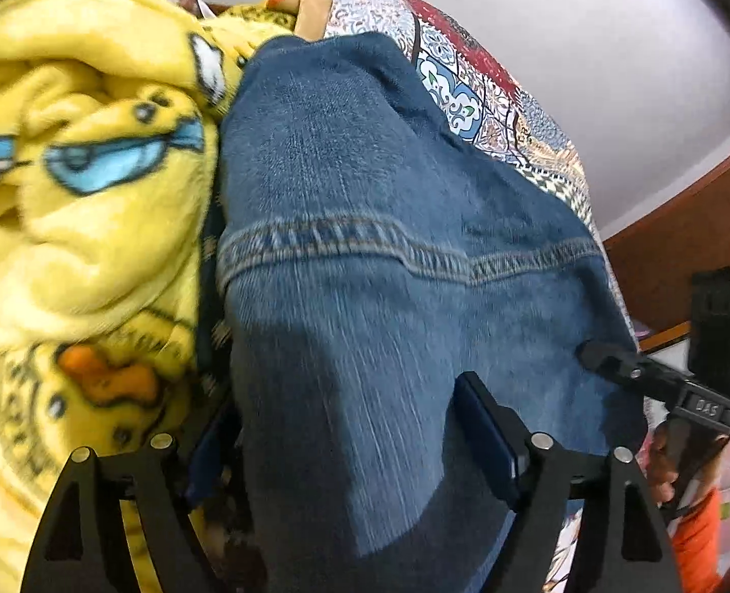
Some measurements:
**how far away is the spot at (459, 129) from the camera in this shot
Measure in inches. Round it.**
13 in

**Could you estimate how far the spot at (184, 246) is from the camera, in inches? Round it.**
5 in

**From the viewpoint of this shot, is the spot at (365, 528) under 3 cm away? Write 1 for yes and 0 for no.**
0

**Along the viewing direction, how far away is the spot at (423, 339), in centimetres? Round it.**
9 cm

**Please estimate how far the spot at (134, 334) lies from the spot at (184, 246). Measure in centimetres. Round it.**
4 cm

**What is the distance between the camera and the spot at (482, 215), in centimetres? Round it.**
14 cm

